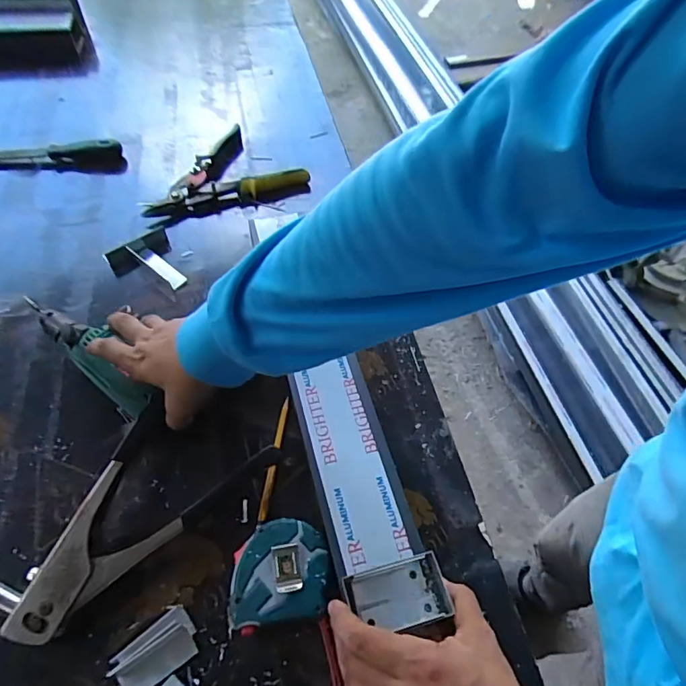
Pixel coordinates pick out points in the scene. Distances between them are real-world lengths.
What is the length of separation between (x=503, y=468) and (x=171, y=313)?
1.016m

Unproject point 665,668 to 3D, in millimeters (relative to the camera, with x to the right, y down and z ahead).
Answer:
(230, 232, 341)

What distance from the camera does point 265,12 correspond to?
1069mm

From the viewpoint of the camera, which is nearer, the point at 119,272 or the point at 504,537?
the point at 119,272

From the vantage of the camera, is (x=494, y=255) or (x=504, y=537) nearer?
(x=494, y=255)

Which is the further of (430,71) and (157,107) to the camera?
(430,71)

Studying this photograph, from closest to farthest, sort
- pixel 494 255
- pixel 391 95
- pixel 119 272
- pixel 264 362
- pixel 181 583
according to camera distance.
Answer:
pixel 494 255 < pixel 264 362 < pixel 181 583 < pixel 119 272 < pixel 391 95

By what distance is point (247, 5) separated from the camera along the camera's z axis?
109.9 centimetres

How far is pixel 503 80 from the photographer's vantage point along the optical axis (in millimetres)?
217

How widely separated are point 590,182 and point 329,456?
0.314 m

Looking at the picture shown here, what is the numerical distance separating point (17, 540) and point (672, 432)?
54.7 centimetres

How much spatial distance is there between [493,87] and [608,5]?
0.181 feet

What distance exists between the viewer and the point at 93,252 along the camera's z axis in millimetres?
636

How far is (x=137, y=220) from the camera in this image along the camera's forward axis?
67.6 centimetres

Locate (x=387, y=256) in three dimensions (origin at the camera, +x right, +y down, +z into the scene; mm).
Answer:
(26, -50, 275)

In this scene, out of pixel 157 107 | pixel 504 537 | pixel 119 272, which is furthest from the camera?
pixel 504 537

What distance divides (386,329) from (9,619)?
0.365m

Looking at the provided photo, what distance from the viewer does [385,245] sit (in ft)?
0.889

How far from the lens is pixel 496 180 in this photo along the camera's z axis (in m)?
0.227

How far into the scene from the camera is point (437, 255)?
0.875ft

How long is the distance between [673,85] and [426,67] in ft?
8.403

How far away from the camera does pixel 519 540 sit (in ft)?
3.843

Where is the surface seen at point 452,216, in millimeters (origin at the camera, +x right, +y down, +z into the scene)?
(56, -65, 245)
